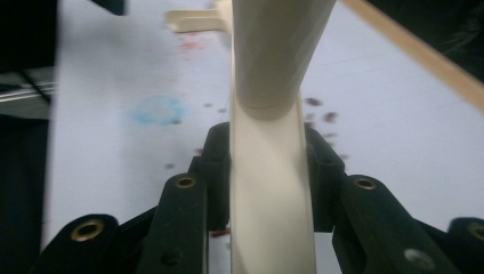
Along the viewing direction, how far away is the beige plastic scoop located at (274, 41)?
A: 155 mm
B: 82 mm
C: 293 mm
B: 82 mm
